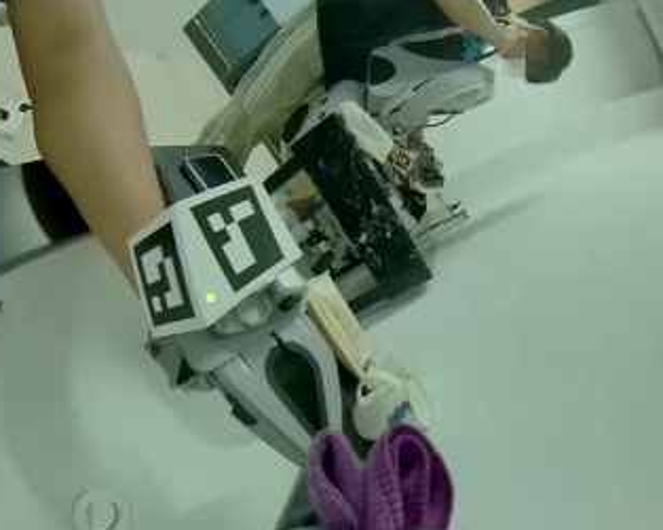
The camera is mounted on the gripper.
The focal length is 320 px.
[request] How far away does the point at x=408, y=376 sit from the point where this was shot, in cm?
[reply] 39.0 centimeters, roughly.
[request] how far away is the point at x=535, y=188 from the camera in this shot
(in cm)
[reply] Close to 126.3 centimeters.
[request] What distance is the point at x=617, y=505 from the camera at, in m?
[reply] That's 0.142 meters.
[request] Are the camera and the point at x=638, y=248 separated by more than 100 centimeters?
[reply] no
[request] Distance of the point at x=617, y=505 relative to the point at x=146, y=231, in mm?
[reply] Close to 393 millimeters.
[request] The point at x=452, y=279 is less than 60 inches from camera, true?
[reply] yes
